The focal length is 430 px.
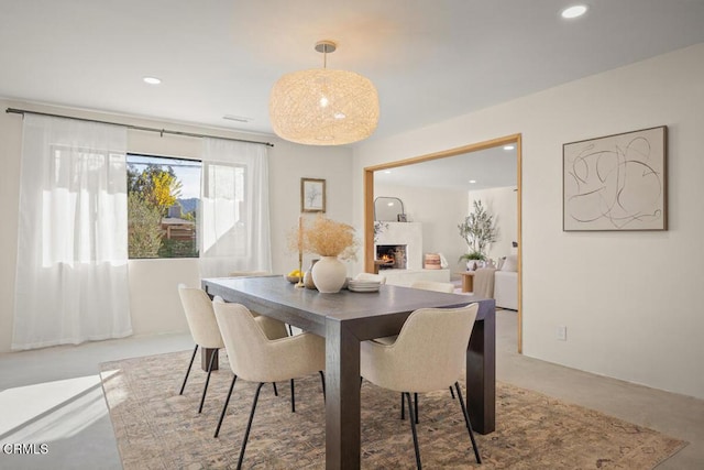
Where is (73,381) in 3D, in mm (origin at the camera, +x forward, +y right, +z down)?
(3332, -2157, 1132)

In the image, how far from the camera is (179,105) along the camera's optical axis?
173 inches

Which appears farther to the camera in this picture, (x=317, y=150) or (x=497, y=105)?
(x=317, y=150)

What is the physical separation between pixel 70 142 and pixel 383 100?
324cm

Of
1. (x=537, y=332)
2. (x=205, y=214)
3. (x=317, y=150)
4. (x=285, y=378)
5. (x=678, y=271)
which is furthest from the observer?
(x=317, y=150)

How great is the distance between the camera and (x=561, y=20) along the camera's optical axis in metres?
2.66

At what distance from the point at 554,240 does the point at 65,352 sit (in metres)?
4.71

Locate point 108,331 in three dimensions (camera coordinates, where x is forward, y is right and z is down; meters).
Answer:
(4.63, -2.62, 1.04)

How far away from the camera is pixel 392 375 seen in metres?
2.01

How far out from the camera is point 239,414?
2.69 m

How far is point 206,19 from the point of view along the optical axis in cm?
266

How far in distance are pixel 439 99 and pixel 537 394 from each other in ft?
8.94

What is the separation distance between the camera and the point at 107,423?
102 inches

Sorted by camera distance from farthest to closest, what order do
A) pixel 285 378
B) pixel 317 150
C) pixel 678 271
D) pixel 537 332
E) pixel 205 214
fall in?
pixel 317 150 > pixel 205 214 > pixel 537 332 > pixel 678 271 > pixel 285 378

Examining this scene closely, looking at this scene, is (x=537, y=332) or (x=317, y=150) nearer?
(x=537, y=332)

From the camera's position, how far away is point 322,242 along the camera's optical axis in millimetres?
2750

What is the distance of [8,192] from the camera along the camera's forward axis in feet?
13.9

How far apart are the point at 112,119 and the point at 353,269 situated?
358 cm

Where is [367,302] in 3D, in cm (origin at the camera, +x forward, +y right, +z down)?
(239, 9, 37)

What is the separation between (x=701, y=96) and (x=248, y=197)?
4.50 meters

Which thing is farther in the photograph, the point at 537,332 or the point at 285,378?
the point at 537,332

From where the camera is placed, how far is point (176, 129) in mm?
5109

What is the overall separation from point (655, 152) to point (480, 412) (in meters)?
2.33
